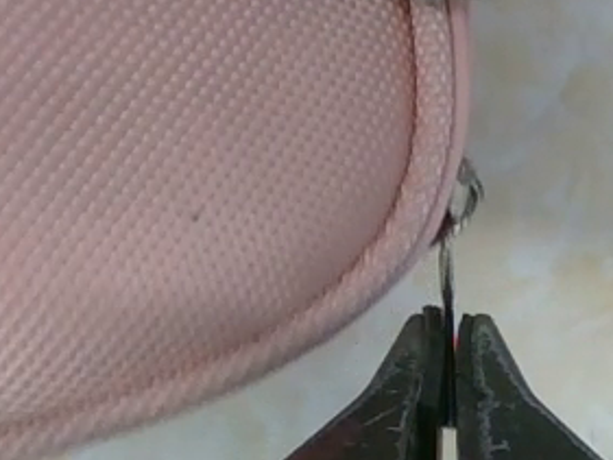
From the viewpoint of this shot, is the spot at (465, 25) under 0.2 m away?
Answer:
Yes.
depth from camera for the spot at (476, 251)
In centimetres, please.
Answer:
Roughly 22.7 cm from the viewpoint.
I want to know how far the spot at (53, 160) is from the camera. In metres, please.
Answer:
Maybe 0.106 m.
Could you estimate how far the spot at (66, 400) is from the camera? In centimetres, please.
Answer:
Estimated at 11.1 cm.
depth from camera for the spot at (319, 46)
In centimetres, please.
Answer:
The spot at (319, 46) sits about 11.2 cm away.
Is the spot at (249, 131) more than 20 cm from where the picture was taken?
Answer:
No.
